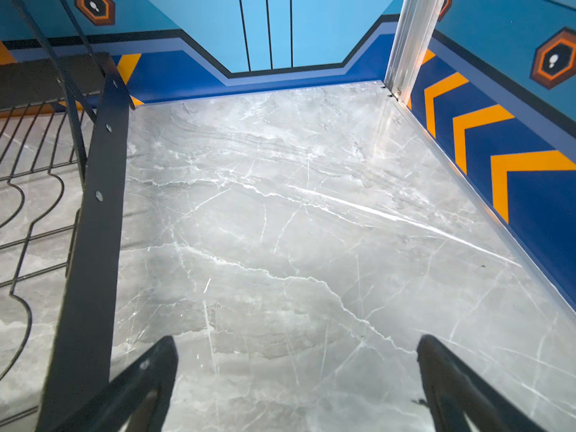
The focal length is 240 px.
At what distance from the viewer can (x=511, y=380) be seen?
16.8cm

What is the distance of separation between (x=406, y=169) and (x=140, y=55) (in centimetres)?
41.6

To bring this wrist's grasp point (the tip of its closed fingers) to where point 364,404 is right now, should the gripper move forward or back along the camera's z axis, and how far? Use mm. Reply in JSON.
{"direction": "forward", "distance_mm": 67}

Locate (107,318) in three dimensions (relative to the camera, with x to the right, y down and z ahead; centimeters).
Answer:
(-13.7, 7.2, 19.1)

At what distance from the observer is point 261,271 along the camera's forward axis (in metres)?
0.219

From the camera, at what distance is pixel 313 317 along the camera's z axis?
0.644 feet

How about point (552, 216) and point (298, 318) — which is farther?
point (552, 216)

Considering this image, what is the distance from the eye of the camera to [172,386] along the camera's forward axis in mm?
94

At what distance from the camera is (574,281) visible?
221 millimetres

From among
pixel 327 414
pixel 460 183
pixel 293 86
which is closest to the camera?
pixel 327 414

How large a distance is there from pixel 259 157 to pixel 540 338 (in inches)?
12.10

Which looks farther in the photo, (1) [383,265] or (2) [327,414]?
(1) [383,265]

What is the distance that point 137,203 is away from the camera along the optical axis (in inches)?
10.50

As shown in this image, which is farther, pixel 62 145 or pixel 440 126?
pixel 440 126

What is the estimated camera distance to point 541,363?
0.173m

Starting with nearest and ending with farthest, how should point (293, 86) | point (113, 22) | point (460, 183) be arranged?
point (460, 183) → point (113, 22) → point (293, 86)

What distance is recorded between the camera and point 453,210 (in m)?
0.252

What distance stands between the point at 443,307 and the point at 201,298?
0.202m

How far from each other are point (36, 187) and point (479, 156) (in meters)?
0.541

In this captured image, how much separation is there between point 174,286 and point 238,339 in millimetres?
72

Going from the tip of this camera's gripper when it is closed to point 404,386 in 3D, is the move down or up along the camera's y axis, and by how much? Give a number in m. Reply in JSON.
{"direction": "down", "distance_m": 0.063}

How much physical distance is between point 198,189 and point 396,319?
0.232 meters

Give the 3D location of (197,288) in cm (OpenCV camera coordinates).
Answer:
(-7.7, 5.7, 21.1)

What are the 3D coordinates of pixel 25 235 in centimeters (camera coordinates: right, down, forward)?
(-25.4, 1.8, 24.5)

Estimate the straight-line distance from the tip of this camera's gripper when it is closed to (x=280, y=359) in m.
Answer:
0.097

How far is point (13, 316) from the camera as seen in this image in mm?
201

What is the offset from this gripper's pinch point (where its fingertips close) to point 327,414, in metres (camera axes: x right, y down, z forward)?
(0.022, 0.073, 0.065)
